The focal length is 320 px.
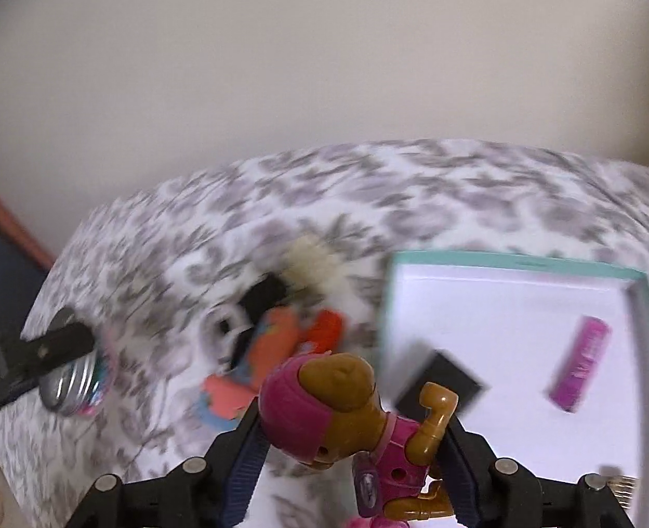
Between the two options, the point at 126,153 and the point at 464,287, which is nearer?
the point at 464,287

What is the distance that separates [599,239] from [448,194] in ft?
0.554

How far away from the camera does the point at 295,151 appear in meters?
0.460

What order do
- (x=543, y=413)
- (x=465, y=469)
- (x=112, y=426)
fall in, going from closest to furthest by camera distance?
(x=465, y=469) < (x=543, y=413) < (x=112, y=426)

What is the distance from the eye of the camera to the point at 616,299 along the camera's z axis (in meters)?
0.190

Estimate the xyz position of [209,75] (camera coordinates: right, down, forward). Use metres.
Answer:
(-0.175, -0.293, 0.404)

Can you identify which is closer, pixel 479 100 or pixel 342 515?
pixel 342 515

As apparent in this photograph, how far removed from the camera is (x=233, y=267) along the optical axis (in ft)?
1.145

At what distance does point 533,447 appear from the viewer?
0.506 ft

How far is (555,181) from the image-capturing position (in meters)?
0.288

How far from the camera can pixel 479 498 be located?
0.054 m

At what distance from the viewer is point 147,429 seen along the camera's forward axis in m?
0.258

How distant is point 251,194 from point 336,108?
16.7 cm

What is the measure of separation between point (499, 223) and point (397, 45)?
0.813ft

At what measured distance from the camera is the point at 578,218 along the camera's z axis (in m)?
0.252

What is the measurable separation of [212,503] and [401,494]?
0.199ft

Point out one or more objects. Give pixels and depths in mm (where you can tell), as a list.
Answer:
- cream comb [313, 265]: 263 mm
- pink stick [580, 362]: 167 mm
- black charger [447, 381]
- red glue bottle [328, 330]: 242 mm
- tin [73, 387]

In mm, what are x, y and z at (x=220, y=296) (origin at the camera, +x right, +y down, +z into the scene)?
(-112, 32, 330)
